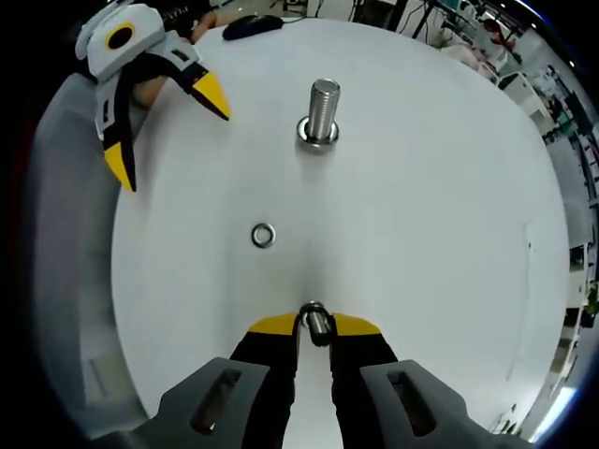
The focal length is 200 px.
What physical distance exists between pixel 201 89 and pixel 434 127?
25.1 cm

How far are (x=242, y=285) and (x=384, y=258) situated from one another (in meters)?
0.113

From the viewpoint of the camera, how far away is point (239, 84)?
0.179 meters

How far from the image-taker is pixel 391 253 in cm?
15.2

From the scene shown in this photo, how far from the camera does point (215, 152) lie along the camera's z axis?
161 millimetres

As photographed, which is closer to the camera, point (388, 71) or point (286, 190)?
point (286, 190)

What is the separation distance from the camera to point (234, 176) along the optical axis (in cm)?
15.7

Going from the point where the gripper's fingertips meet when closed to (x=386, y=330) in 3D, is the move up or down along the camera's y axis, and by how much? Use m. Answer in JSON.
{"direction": "down", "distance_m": 0.023}

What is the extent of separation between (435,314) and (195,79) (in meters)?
0.295

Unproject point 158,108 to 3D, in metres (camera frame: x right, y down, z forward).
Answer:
(-0.196, -0.162, 0.171)

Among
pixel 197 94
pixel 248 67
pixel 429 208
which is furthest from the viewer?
pixel 248 67

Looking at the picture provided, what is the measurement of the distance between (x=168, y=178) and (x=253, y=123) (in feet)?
0.323

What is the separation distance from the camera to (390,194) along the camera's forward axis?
0.528 ft

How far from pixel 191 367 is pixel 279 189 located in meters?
0.181

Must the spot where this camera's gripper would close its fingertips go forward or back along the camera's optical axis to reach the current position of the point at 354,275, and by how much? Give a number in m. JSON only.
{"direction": "forward", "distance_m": 0.022}

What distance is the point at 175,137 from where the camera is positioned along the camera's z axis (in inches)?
6.42

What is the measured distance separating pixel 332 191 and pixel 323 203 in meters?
0.013

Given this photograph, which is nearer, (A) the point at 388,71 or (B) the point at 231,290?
(B) the point at 231,290

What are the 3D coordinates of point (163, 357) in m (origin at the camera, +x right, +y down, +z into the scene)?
(-0.138, 0.125, 0.124)

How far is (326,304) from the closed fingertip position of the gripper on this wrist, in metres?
0.021

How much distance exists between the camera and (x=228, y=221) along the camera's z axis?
15.0 centimetres

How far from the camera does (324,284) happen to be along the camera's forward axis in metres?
0.145

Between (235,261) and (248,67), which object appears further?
(248,67)

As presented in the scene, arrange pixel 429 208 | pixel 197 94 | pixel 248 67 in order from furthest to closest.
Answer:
pixel 248 67
pixel 429 208
pixel 197 94

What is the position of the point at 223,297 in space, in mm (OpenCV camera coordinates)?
(-65, 54, 140)

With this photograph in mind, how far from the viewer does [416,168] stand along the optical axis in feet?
0.550

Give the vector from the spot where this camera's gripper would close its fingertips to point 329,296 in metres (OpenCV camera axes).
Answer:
(0.014, -0.010, 0.018)
